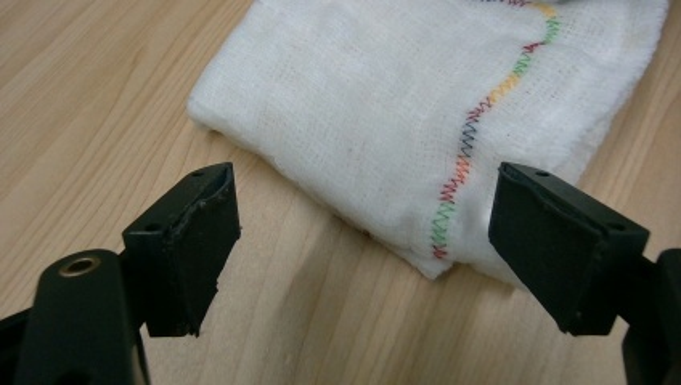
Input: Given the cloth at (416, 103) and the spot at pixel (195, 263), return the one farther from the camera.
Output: the cloth at (416, 103)
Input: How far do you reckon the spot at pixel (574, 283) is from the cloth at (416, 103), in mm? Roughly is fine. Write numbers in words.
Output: seventy-two millimetres
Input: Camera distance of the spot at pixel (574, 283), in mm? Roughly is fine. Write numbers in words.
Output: sixty-nine millimetres
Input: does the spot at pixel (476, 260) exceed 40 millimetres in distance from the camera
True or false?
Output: true
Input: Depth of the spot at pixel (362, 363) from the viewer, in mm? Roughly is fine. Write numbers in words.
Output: one hundred eleven millimetres
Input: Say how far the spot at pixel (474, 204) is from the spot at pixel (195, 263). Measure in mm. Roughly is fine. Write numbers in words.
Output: seventy-six millimetres
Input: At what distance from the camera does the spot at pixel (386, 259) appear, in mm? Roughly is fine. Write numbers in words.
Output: one hundred twenty-three millimetres
